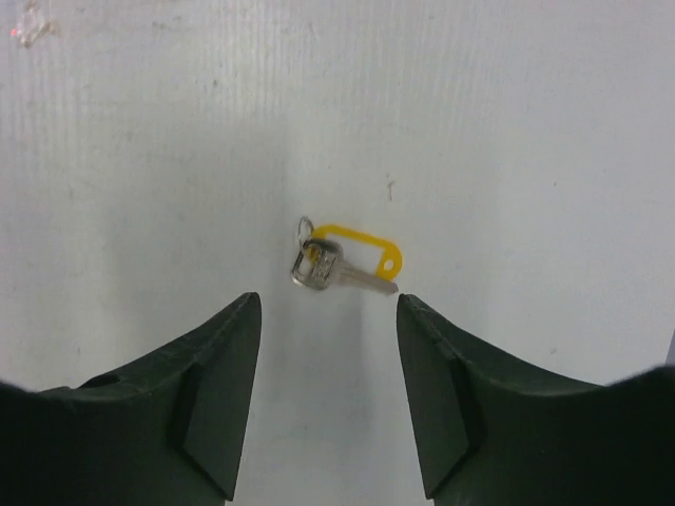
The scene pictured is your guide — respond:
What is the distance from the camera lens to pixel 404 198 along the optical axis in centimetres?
19.6

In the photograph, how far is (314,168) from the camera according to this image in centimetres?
18.3

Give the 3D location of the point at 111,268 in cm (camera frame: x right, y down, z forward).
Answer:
(-9.4, 0.7, 17.4)

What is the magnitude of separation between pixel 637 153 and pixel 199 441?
0.25 meters

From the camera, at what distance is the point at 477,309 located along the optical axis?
0.22m

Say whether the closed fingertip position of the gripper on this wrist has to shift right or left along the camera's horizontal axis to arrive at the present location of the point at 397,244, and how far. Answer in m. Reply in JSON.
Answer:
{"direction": "right", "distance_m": 0.033}

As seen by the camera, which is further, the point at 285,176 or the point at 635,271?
the point at 635,271

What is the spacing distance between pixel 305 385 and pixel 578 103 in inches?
7.74

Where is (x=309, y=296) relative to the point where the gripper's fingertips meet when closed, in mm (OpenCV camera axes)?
(-9, 3, 48)

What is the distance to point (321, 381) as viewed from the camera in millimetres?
210

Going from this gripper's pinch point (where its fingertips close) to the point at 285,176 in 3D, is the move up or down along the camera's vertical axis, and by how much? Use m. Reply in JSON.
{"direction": "up", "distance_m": 0.051}

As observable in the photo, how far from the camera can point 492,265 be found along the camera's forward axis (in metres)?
0.22

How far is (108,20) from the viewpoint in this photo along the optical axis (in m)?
0.15

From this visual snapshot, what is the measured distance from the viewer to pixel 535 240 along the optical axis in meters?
0.22

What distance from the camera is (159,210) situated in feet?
0.57

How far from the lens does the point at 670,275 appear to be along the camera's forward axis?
0.813 feet

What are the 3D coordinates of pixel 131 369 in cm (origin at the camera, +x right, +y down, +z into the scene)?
(-4.1, 2.4, 8.2)

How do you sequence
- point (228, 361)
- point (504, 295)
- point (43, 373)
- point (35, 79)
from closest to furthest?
point (228, 361), point (35, 79), point (43, 373), point (504, 295)

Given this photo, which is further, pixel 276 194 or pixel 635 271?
pixel 635 271

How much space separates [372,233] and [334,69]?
7.4 centimetres

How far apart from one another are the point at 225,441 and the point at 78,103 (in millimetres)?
137

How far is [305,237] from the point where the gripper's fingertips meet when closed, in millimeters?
49

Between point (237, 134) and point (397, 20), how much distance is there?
0.275ft

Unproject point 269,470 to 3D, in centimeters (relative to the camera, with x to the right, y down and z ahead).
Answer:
(-3.4, 11.5, 21.6)

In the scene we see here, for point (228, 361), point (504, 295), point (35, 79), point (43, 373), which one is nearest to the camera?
point (228, 361)

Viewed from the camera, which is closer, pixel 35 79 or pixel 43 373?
pixel 35 79

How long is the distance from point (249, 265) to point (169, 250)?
0.04 metres
